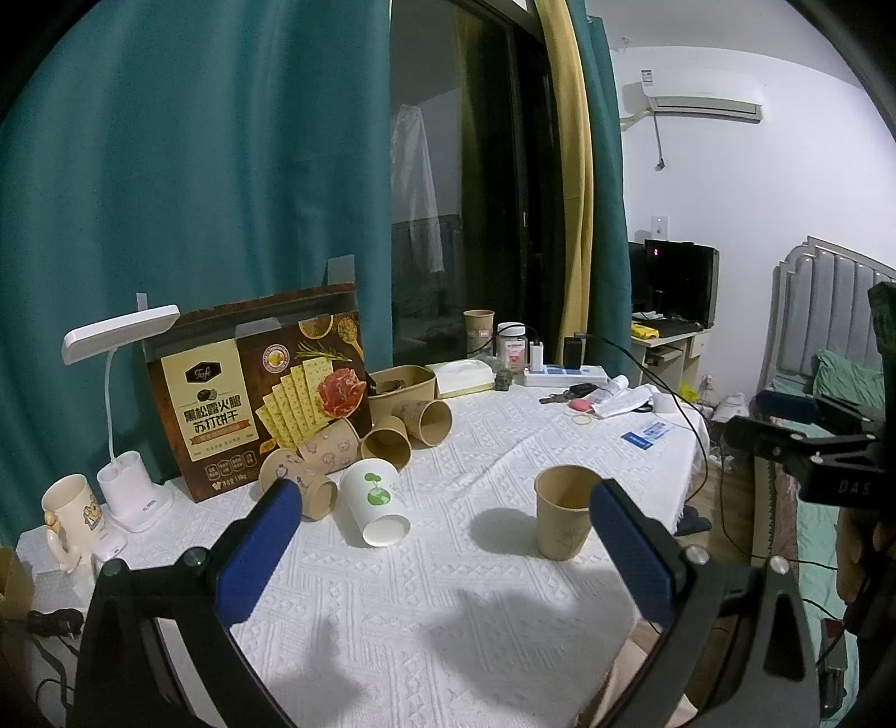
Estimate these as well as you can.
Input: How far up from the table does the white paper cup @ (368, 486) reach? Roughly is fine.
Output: 7 centimeters
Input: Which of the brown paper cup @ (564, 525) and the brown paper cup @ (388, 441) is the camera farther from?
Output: the brown paper cup @ (388, 441)
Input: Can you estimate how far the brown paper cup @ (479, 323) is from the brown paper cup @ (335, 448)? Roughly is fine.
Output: 48 centimeters
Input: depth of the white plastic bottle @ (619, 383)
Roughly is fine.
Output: 66 centimeters
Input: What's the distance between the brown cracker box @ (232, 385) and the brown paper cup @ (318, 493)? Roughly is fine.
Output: 19 centimeters
